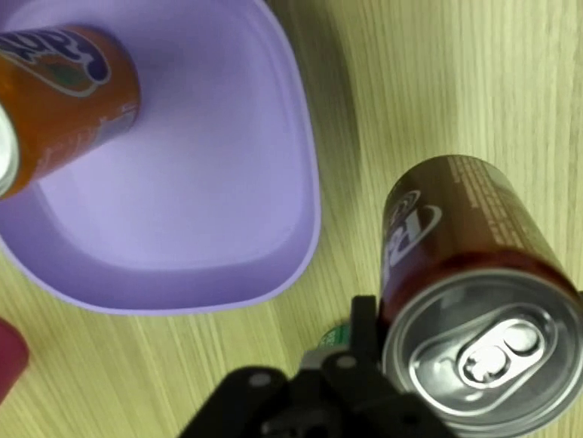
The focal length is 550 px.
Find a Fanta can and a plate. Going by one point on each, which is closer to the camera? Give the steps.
Fanta can: at (72, 98), depth ≈ 22.5 cm
Plate: at (186, 165), depth ≈ 30.8 cm
Comparison: 22.5 < 30.8
Closer: Fanta can
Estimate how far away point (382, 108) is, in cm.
29.2
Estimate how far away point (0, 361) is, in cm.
35.0
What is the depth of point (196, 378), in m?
0.384
